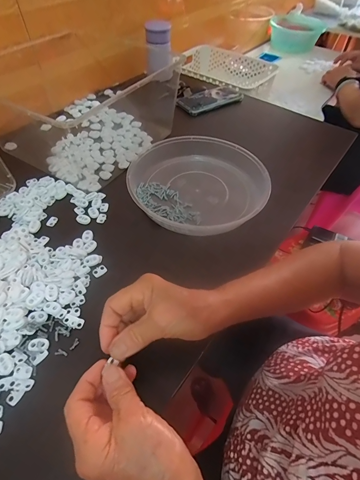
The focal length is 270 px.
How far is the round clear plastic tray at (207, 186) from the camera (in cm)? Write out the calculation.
Edges: (126, 186), (271, 186)
Actual size ≈ 25.0 cm
Size in the image = 271 − 126 = 145 px
Depth = focal length × actual size ÷ size in the image = 270 × 25.0 ÷ 145 = 46.6 cm
